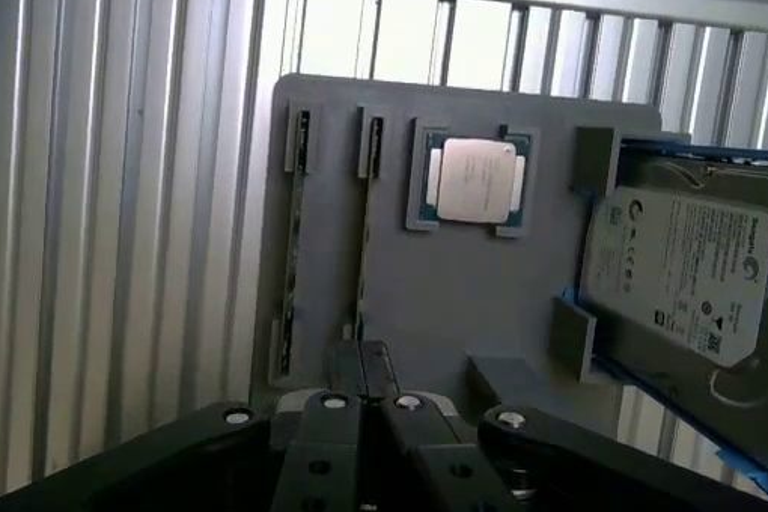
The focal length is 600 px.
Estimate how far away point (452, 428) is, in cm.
10.2
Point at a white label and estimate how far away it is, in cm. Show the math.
Position in the image: (678, 262)
Edge pixels: (665, 337), (690, 196)
Size in pixels = sqrt((690 - 665)^2 + (337 - 196)^2) = 143 px
Actual size ≈ 5.9 cm
Depth = focal length * actual size / size in pixels = 600 * 5.9 / 143 = 24.8 cm
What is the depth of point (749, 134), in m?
0.327
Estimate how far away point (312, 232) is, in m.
0.317
